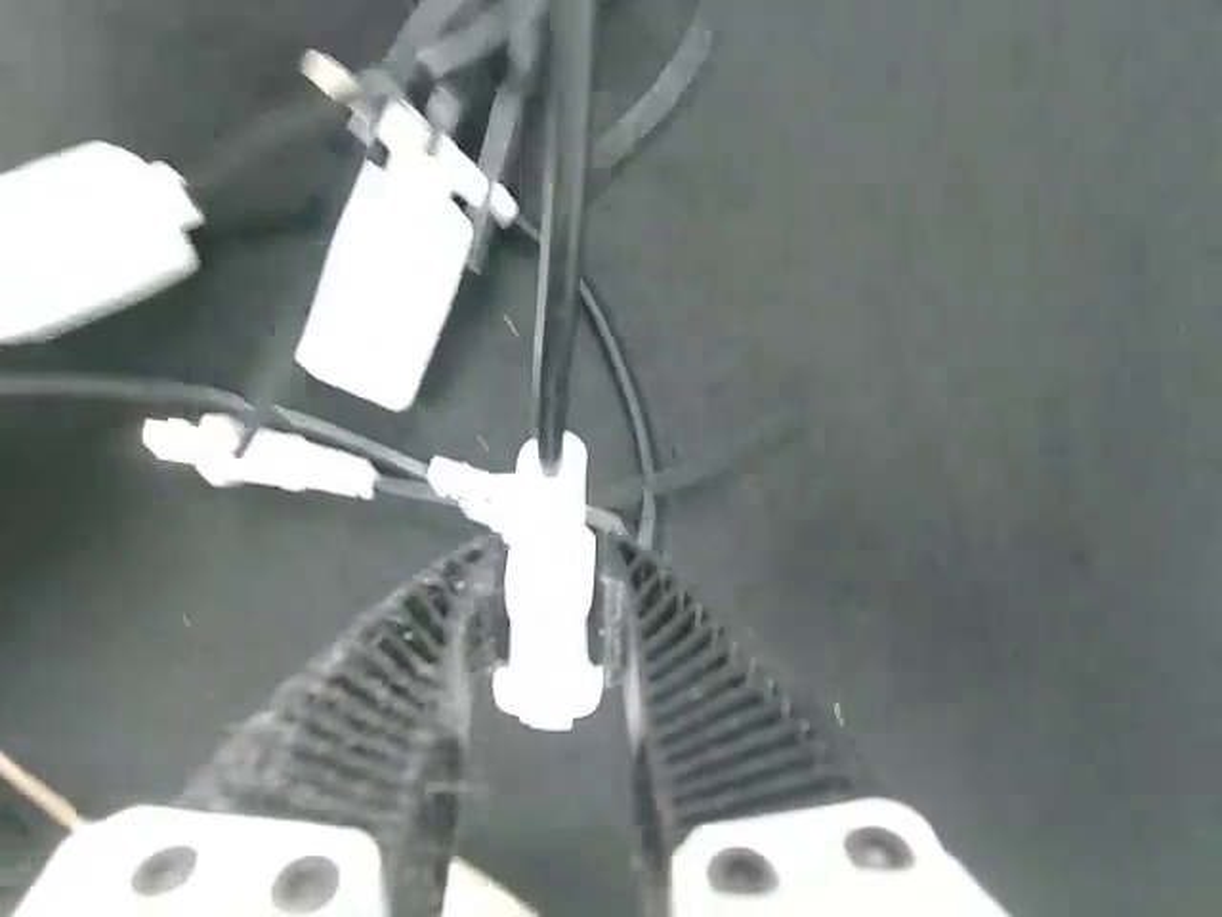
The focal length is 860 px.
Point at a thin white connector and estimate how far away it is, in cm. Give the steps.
Position in the image: (251, 457)
Opposite edges: (142, 429), (375, 494)
Apparent size = √((375 − 142)² + (494 − 429)²) = 242 px
True size ≈ 6.1 cm
Depth = focal length × true size / apparent size = 860 × 6.1 / 242 = 21.7 cm
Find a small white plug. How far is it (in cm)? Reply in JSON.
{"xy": [548, 640], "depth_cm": 12.3}
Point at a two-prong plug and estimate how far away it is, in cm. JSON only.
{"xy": [392, 268], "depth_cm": 20.4}
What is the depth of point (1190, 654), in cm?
26.1
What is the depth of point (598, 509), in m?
0.238
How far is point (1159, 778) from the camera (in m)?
0.264
